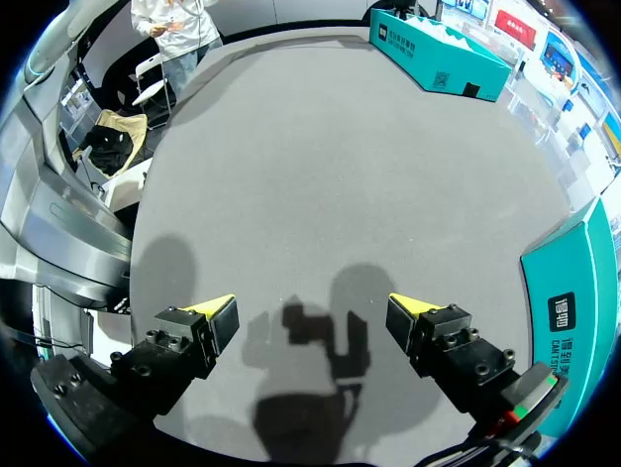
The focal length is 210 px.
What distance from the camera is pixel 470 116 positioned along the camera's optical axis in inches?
12.32

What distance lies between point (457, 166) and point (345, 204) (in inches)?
8.17

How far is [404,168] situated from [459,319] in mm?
258

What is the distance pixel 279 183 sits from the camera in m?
0.276

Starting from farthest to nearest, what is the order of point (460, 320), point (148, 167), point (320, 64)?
point (148, 167), point (320, 64), point (460, 320)

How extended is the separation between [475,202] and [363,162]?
0.613 feet

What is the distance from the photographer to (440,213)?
0.794 feet

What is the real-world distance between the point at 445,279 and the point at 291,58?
0.625 meters

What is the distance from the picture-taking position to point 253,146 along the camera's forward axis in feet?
1.006

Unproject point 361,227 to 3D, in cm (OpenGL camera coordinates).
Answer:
(6.0, 0.7, -24.5)

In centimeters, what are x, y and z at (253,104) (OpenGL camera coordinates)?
(-11.6, 25.5, -35.1)

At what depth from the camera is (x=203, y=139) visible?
0.327 metres

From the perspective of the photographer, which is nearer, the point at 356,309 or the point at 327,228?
the point at 356,309

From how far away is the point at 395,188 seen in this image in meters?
0.260

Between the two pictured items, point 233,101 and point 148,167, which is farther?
point 148,167

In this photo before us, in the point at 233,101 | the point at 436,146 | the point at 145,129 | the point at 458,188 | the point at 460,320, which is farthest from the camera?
the point at 145,129

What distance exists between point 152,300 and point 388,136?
44.0 centimetres

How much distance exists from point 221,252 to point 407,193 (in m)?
0.253

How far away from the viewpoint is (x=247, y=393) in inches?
7.17

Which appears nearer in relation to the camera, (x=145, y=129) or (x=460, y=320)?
(x=460, y=320)

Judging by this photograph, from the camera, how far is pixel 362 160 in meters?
0.280

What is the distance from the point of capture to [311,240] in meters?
0.244

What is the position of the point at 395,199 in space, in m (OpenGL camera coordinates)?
(0.110, 0.043, -0.254)
